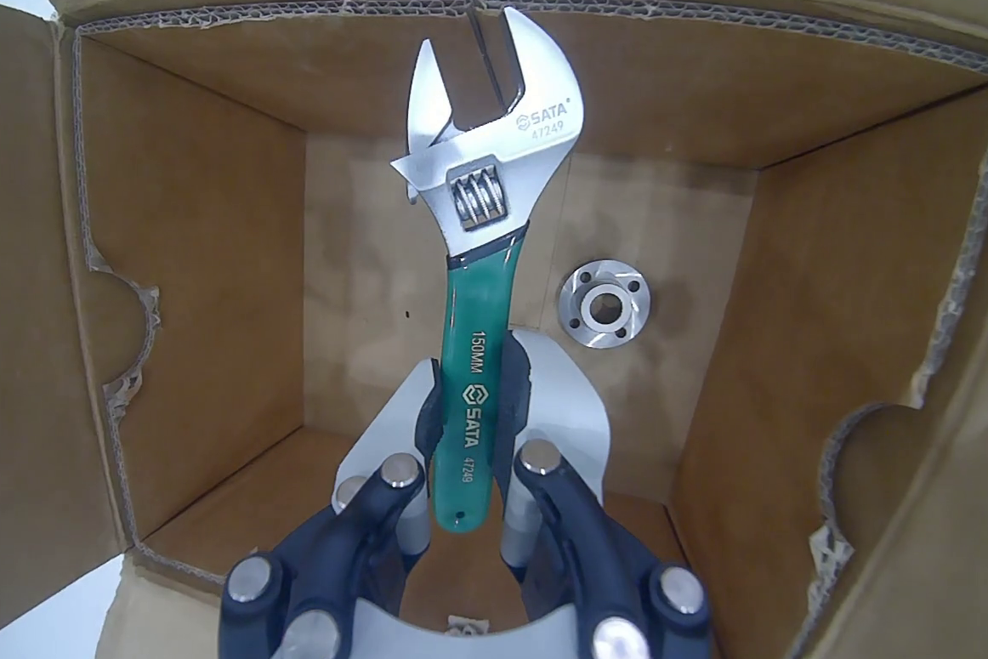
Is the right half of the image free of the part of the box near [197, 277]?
yes
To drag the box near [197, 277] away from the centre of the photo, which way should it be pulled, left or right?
left
